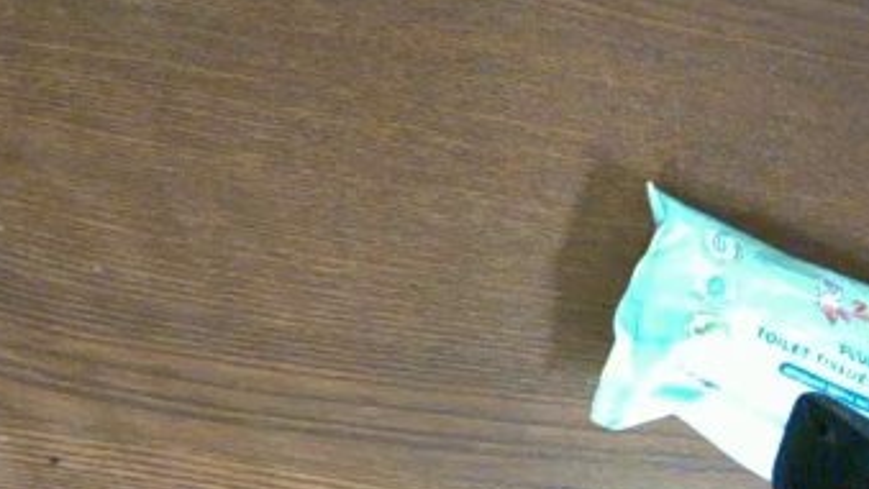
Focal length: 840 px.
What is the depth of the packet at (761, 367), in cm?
27.7
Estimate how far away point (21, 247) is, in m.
0.288
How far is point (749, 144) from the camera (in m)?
0.309
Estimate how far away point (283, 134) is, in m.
0.299
